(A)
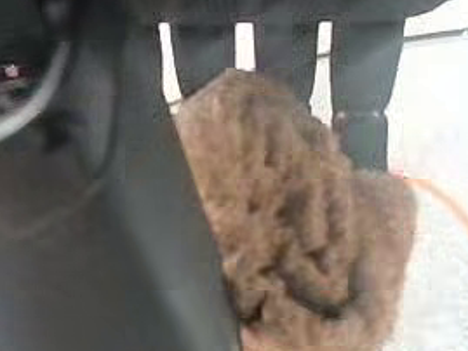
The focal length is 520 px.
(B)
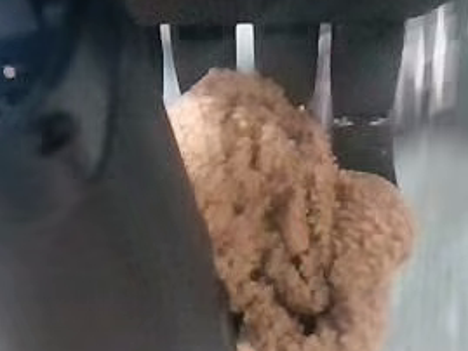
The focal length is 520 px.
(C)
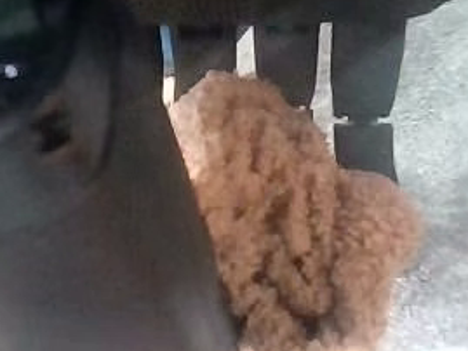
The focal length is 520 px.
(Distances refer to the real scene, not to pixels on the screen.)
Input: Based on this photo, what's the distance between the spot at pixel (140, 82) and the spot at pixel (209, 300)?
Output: Approx. 3.6 cm.
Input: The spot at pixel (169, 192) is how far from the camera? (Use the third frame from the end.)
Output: Approx. 7.0 cm.
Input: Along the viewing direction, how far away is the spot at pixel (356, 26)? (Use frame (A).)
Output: Approx. 10.1 cm.
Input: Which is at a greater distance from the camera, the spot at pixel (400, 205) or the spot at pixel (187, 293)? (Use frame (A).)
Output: The spot at pixel (400, 205).
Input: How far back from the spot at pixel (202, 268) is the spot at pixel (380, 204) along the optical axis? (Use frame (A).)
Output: Approx. 2.1 cm.
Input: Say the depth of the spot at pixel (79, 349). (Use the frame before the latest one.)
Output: Approx. 6.7 cm.
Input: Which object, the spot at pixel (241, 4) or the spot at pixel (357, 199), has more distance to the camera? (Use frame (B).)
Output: The spot at pixel (357, 199).
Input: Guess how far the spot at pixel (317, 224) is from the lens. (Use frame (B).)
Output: Approx. 8.3 cm.
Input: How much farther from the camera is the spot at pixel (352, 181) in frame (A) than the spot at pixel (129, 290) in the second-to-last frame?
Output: 3.5 cm.
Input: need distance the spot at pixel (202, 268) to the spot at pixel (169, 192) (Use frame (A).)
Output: Approx. 1.5 cm.
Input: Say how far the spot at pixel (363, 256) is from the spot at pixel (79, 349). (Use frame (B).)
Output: Approx. 4.4 cm.
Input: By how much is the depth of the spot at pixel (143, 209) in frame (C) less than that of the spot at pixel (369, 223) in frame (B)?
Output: 2.1 cm.
